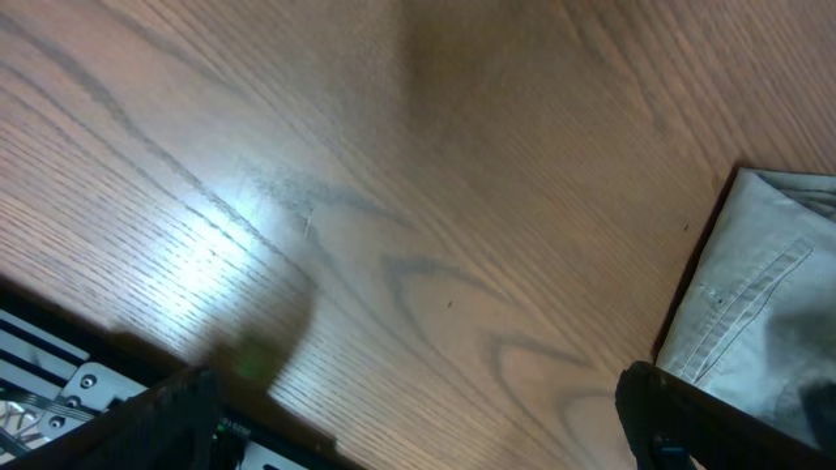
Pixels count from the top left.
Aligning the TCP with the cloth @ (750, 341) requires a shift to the right.
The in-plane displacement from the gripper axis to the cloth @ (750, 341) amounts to 0.278 m right and 0.163 m down.
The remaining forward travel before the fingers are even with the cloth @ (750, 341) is 0.209 m.
